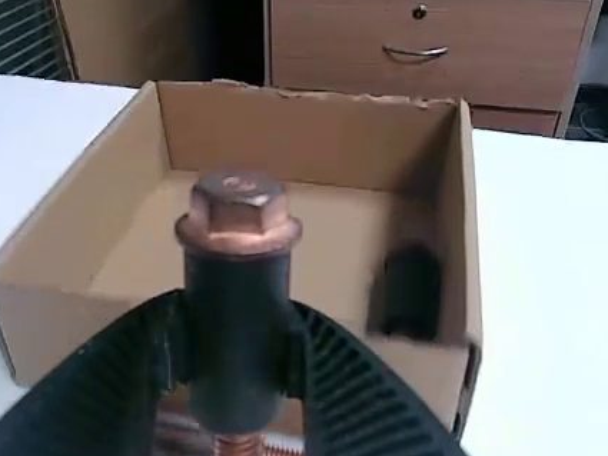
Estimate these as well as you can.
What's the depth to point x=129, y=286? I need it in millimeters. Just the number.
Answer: 253
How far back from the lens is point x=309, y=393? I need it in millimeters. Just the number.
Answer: 103
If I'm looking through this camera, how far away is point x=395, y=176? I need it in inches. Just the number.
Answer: 11.7
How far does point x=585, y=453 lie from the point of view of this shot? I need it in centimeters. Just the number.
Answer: 20.3
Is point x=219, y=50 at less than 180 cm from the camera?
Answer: Yes.
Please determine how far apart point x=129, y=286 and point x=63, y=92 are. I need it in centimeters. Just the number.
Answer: 19.7
